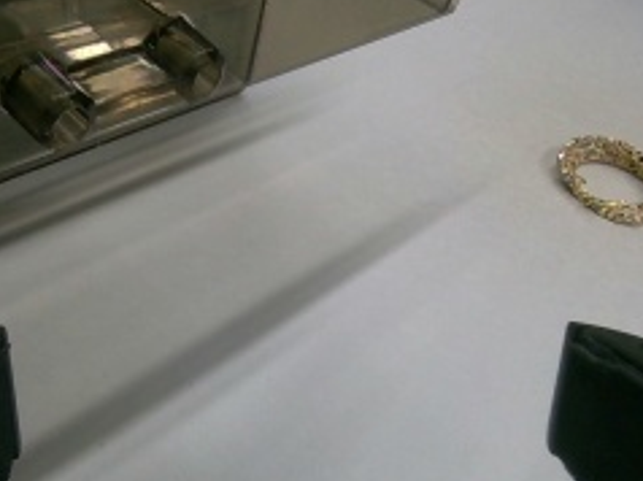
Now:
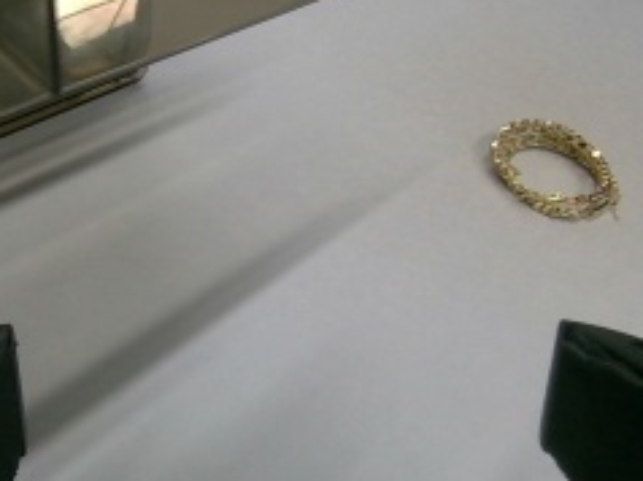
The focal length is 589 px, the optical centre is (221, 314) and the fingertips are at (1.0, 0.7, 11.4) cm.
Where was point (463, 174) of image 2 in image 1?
[533, 181]
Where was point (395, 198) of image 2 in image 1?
[472, 200]
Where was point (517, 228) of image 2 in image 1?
[583, 231]
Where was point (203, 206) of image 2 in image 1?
[305, 199]
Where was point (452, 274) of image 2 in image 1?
[527, 267]
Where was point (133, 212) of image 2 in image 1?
[246, 201]
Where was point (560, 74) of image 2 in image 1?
[618, 98]
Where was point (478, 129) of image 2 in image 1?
[545, 143]
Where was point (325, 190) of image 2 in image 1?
[409, 191]
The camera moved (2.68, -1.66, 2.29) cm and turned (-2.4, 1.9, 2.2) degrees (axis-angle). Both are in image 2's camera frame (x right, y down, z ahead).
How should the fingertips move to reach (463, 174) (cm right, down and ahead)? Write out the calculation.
Match in image 1: (533, 181)
Lens distortion: small
Without the rotation = (533, 181) rotated by (2.4, -1.9, -2.2) degrees = (506, 146)
Disparity in x = 506 - 463 = 43 px
Pixels from centre = 506 - 221 = 285 px
Depth = (focal length * move right - pixels from centre * move ahead) / disparity = (589 * 2.68 - 285 * 2.29) / 43 = (1578.52 - 652.65) / 43 = 925.87 / 43 = 21.5 cm
Right of the camera = (x - centre x) * depth / focal length = (463 - 221) * 21.5 / 589 = 8.8 cm
Down from the camera = (y - centre y) * depth / focal length = (174 - 314) * 21.5 / 589 = -5.1 cm
From the fingertips = (right, down, depth) - fingertips = (8.8, -5.1, 21.5) - (1.0, 0.7, 11.4) = (7.8, -5.8, 10.1) cm
Between the fingers? no
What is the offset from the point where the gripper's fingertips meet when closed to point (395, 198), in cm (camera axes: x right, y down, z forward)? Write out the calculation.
Match in image 1: (472, 200)
Lens distortion: small
Without the rotation = (472, 200) rotated by (2.4, -1.9, -2.2) degrees = (446, 167)
Disparity in x = 446 - 395 = 51 px
Pixels from centre = 446 - 221 = 225 px
Depth = (focal length * move right - pixels from centre * move ahead) / disparity = (589 * 2.68 - 225 * 2.29) / 51 = (1578.52 - 515.25) / 51 = 1063.27 / 51 = 20.8 cm
Right of the camera = (x - centre x) * depth / focal length = (395 - 221) * 20.8 / 589 = 6.1 cm
Down from the camera = (y - centre y) * depth / focal length = (198 - 314) * 20.8 / 589 = -4.1 cm
From the fingertips = (right, down, depth) - fingertips = (6.1, -4.1, 20.8) - (1.0, 0.7, 11.4) = (5.1, -4.8, 9.4) cm
Between the fingers? no
